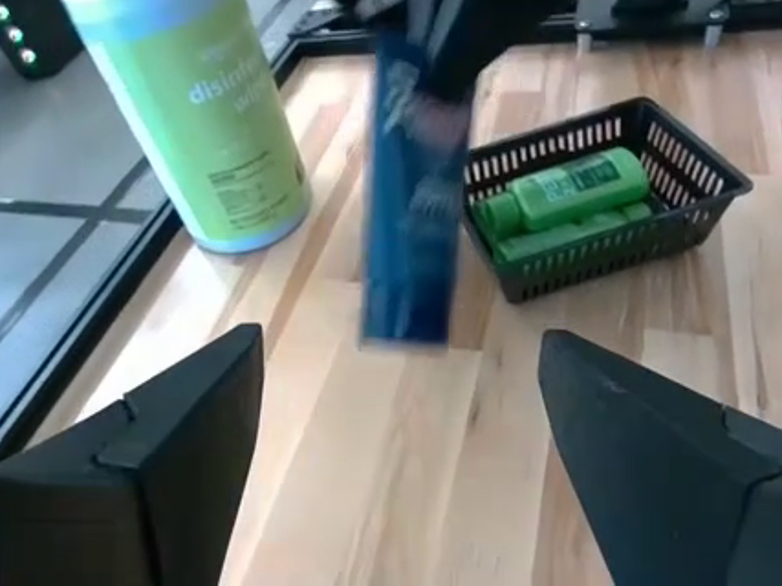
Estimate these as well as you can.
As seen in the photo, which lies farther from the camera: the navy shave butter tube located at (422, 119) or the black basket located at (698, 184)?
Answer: the black basket
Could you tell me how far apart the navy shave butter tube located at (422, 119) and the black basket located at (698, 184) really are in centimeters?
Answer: 25.8 cm
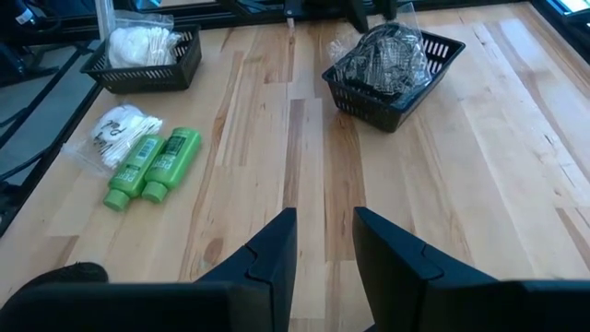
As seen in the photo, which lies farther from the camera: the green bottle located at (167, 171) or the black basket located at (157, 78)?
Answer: the black basket
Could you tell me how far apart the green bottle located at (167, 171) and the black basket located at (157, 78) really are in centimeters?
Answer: 17.9 cm
